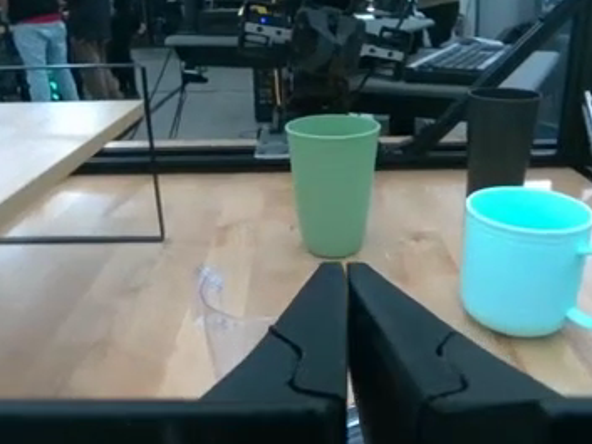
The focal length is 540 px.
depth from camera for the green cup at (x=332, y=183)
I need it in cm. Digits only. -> 48.1
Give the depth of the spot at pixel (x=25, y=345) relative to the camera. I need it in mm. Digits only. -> 403
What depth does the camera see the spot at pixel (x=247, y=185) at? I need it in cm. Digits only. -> 71.1
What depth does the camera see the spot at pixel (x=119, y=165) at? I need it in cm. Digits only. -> 77.1
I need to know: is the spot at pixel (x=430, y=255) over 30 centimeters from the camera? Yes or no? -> Yes.
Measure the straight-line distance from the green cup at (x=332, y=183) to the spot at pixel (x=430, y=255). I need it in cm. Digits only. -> 12.2
